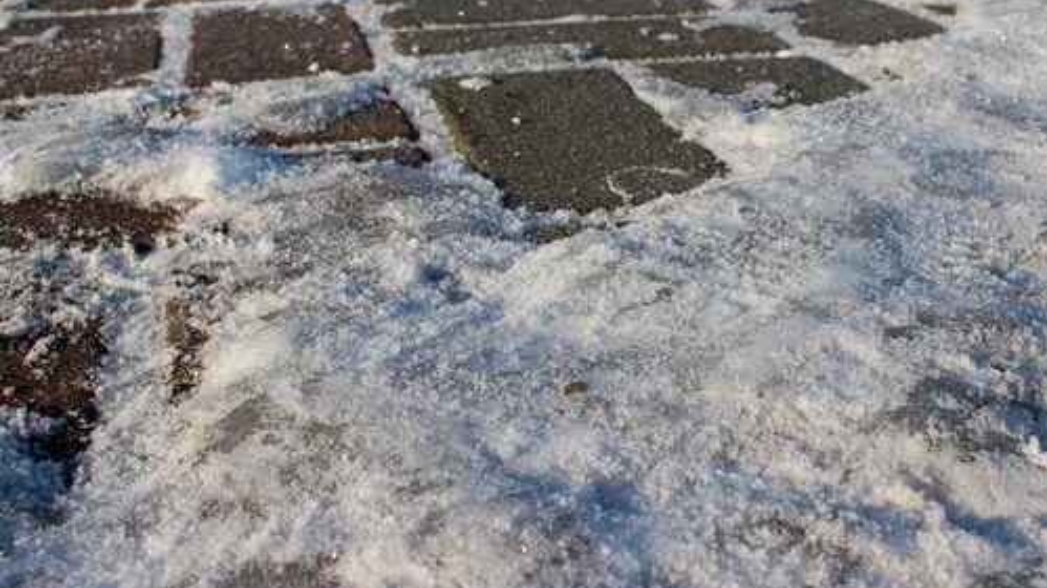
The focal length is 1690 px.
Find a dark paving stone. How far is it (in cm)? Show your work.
Position in the image: (596, 40)
Edge pixels: (395, 40), (785, 45)
Span in the image = sqrt((785 - 395)^2 + (45 - 40)^2) = 390 px
Physical span ≈ 19.5 cm
Depth = focal length * physical span / span in the image = 1690 * 19.5 / 390 = 84.5 cm
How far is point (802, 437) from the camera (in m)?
0.534
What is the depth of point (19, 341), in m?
0.574
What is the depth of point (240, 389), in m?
0.550
